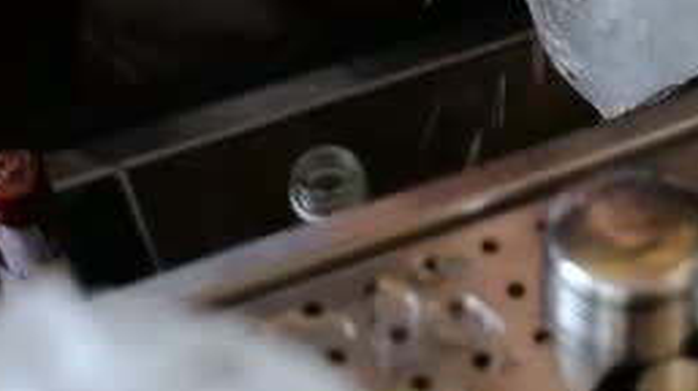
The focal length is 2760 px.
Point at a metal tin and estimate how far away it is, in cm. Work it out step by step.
Position in the image: (628, 267)
Opposite edges: (601, 367), (655, 175)
Size in pixels = sqrt((655 - 601)^2 + (367 - 175)^2) = 199 px
True size: about 4.9 cm
Distance = focal length * true size / size in pixels = 2760 * 4.9 / 199 = 68.0 cm
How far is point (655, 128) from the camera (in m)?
0.735
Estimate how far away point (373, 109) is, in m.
0.865
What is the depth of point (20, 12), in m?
1.128
